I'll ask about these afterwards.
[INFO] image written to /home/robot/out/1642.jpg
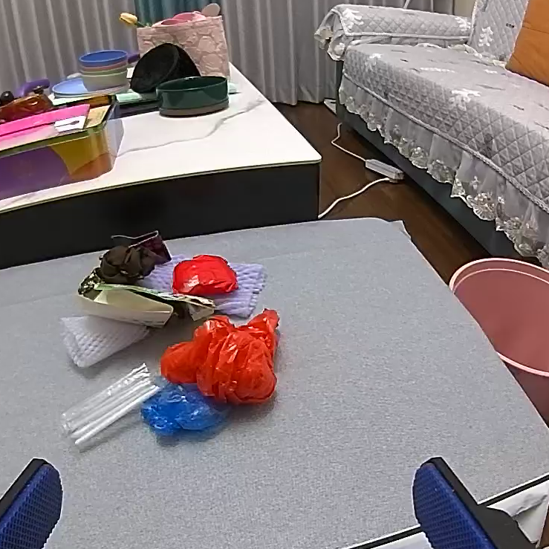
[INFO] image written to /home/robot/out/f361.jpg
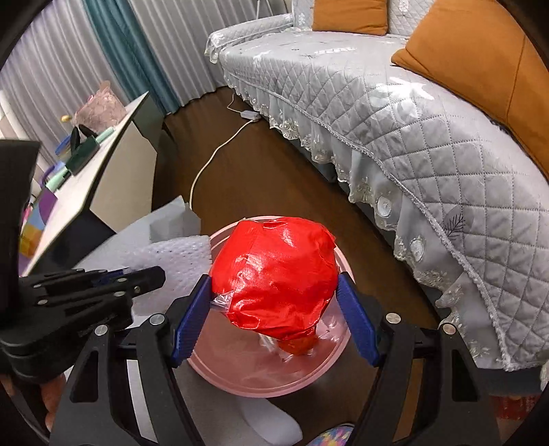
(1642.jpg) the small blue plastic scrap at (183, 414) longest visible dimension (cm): 6.9
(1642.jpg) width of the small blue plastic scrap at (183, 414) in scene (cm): 4.1
